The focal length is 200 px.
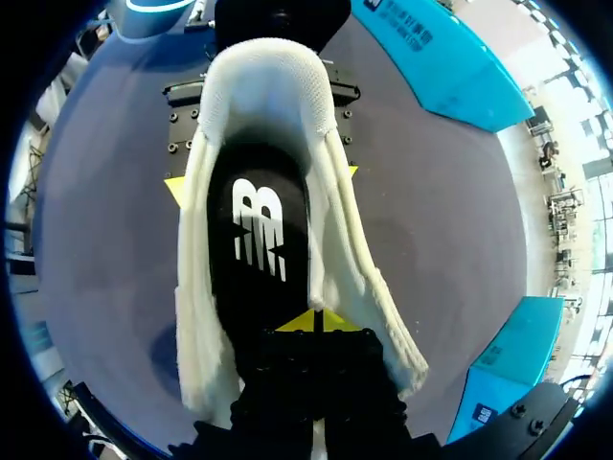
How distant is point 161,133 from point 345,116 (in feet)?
0.547

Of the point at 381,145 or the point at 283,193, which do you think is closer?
the point at 283,193

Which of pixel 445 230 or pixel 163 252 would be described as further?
pixel 445 230

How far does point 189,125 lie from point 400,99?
0.249 metres

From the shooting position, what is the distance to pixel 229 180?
0.330ft

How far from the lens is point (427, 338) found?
186 millimetres

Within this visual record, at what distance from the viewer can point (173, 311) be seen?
12.2 cm

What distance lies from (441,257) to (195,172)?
0.233 m

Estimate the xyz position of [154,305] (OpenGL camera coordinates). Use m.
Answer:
(-0.136, -0.057, -0.117)

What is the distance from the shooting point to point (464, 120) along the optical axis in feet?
0.803

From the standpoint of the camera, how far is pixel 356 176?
0.175 meters

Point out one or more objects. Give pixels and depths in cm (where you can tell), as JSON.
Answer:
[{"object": "black insole", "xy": [257, 249], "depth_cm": 10.5}, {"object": "shoe", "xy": [205, 316]}]

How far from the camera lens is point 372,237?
0.174 meters

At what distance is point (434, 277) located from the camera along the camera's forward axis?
0.193m

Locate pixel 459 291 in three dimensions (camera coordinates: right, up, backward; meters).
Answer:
(0.177, -0.071, -0.205)

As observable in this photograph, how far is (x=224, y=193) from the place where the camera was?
10.0cm

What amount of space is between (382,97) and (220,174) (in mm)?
216

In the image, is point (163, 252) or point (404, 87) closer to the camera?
point (163, 252)
